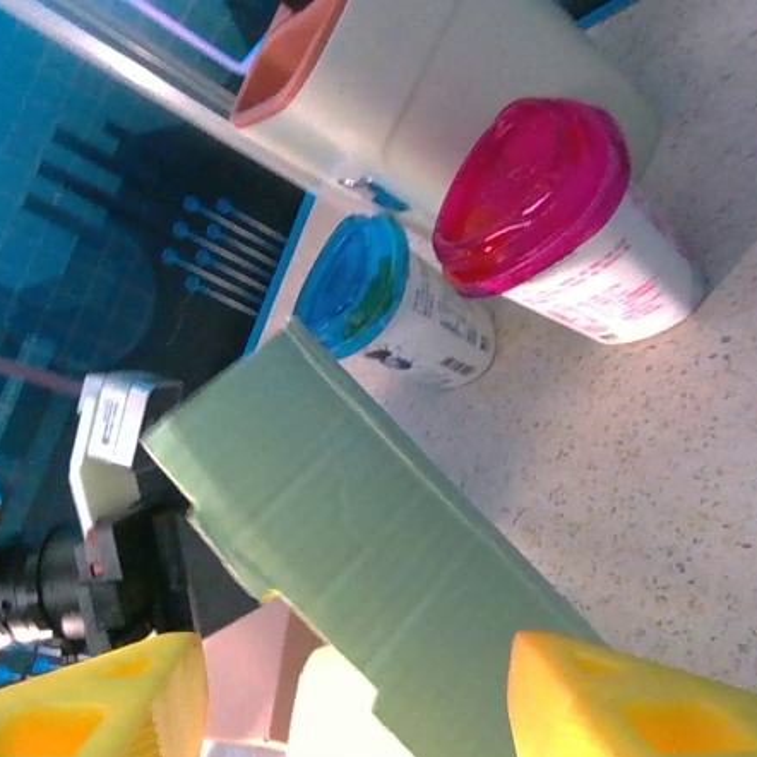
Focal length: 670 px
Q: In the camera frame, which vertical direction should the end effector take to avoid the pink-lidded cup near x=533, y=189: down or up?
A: Down.
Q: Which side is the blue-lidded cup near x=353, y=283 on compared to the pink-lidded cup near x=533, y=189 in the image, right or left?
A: Left.
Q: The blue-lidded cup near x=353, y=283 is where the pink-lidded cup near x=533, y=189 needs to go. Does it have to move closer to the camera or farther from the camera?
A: Farther.
